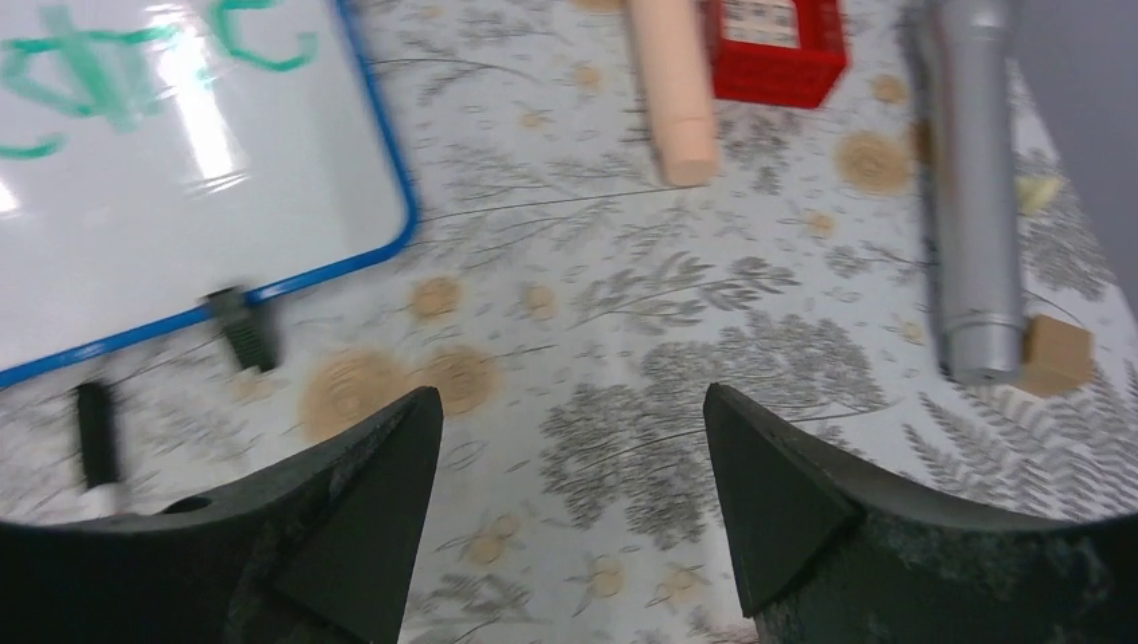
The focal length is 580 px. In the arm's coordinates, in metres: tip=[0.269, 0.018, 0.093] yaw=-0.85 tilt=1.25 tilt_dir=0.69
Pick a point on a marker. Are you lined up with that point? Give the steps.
Marker: pixel (105, 497)
Where the gripper would land if it went straight down: (555, 456)
Gap right in the picture ≈ -0.164 m
Gap up in the picture ≈ -0.017 m
Picture right, in the arm's axes = (cos(yaw), sin(yaw)) = (cos(-0.85), sin(-0.85)) = (0.660, -0.751)
Picture up, in the arm's axes = (-sin(yaw), cos(yaw)) = (0.751, 0.660)
Move = gap right × picture right + gap up × picture up = -0.164 × (0.660, -0.751) + (-0.017) × (0.751, 0.660) = (-0.121, 0.112) m
Target = tip + move = (0.269, 0.018) + (-0.121, 0.112) = (0.148, 0.130) m
Distance to move = √((-0.121)² + 0.112²) = 0.165 m
Lined up (within 0.02 m)? 0.165 ≥ 0.02, so no
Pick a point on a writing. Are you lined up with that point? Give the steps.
Writing: pixel (108, 90)
Where the gripper would land if it went straight down: (555, 456)
Gap right in the picture ≈ -0.146 m
Gap up in the picture ≈ 0.100 m
Picture right, in the arm's axes = (cos(yaw), sin(yaw)) = (cos(-0.85), sin(-0.85)) = (0.660, -0.751)
Picture up, in the arm's axes = (-sin(yaw), cos(yaw)) = (0.751, 0.660)
Move = gap right × picture right + gap up × picture up = -0.146 × (0.660, -0.751) + 0.100 × (0.751, 0.660) = (-0.021, 0.176) m
Target = tip + move = (0.269, 0.018) + (-0.021, 0.176) = (0.248, 0.194) m
Distance to move = √((-0.021)² + 0.176²) = 0.177 m
Lined up (within 0.02 m)? 0.177 ≥ 0.02, so no
